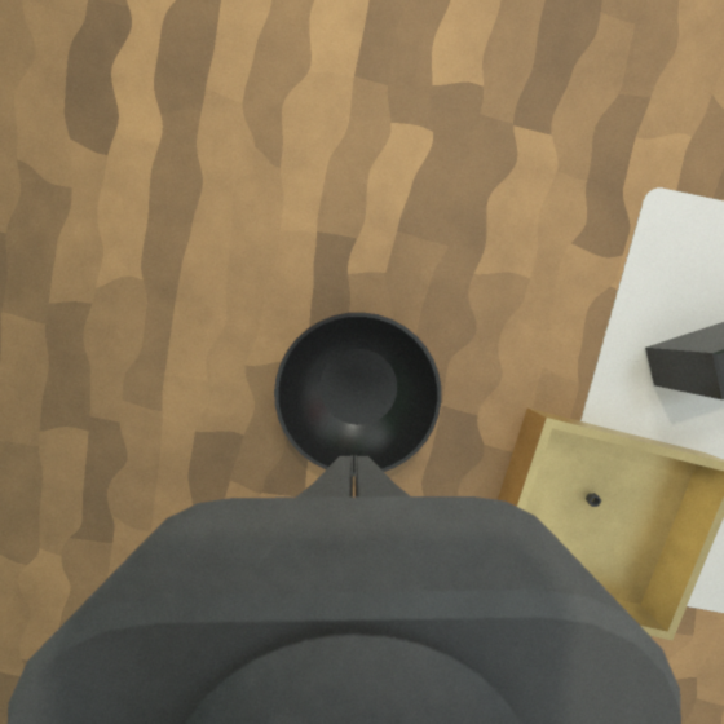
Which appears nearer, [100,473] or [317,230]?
[317,230]

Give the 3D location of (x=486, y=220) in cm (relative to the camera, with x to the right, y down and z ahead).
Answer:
(9.8, -11.2, 25.1)

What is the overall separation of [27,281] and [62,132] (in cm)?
11.8

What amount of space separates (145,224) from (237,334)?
0.362ft

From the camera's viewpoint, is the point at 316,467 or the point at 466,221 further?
the point at 316,467

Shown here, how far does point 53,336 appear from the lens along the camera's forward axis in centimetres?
26.2

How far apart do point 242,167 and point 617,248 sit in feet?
0.992

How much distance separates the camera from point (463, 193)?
0.248 m

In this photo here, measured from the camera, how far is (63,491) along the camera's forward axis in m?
0.278

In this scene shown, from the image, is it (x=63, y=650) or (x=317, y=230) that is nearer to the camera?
(x=63, y=650)

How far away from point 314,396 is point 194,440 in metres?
0.112

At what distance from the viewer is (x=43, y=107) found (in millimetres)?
241

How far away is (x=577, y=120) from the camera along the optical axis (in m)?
0.242

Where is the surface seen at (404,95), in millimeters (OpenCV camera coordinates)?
(32, -202, 240)

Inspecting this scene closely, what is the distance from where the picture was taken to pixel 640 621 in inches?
10.46

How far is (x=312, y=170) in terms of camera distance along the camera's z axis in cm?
24.6

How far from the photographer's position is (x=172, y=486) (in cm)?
27.7
